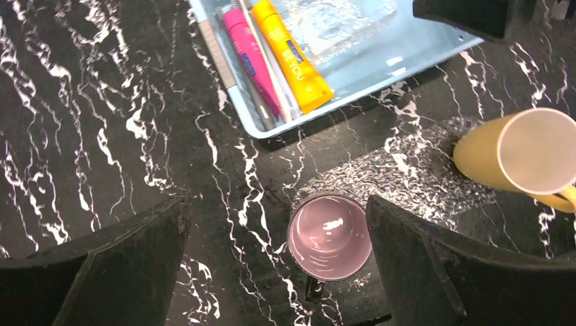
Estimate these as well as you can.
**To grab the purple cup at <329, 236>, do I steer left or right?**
right

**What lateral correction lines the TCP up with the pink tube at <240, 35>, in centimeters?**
left by 5.0 cm

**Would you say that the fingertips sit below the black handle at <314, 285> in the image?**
no

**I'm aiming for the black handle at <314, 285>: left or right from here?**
right

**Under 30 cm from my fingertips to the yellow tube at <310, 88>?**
yes

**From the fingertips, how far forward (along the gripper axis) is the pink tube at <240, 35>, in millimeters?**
about 275 mm

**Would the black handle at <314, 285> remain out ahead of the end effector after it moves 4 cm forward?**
no

